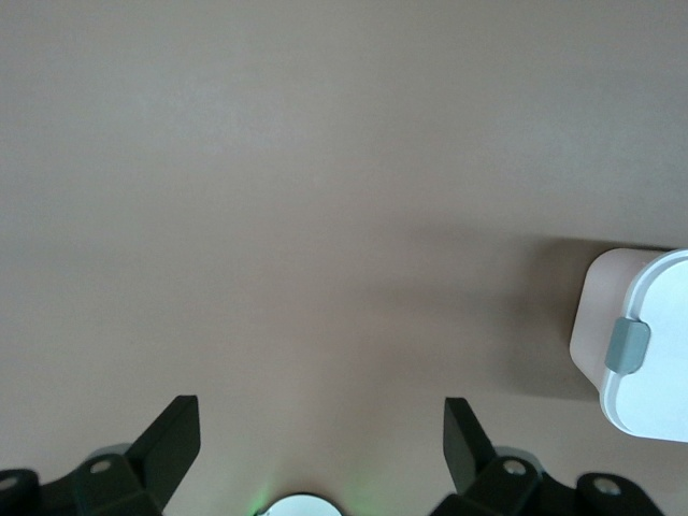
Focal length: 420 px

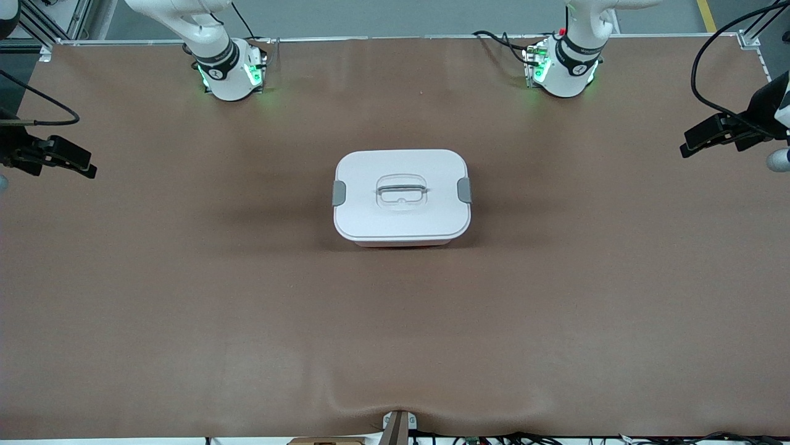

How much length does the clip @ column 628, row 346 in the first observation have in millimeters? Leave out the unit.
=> 67
